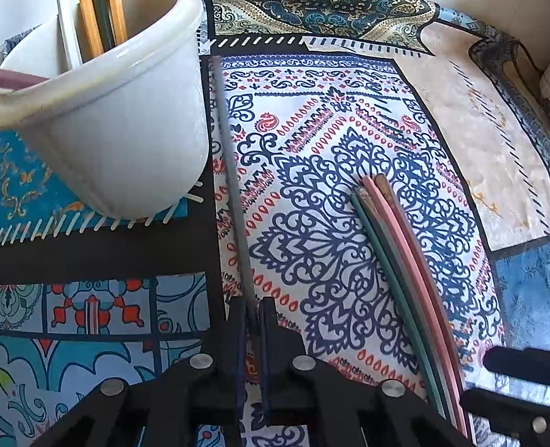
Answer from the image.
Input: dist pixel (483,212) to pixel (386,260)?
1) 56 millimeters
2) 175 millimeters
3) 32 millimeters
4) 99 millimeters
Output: 4
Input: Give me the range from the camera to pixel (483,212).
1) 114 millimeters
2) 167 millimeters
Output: 2
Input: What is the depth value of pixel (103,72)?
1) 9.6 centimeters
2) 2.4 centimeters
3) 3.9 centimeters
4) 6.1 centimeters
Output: 4
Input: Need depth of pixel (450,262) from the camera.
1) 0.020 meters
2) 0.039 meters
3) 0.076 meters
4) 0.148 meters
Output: 4
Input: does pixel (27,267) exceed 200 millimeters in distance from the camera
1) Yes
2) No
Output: 2
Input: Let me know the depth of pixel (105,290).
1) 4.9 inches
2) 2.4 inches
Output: 1
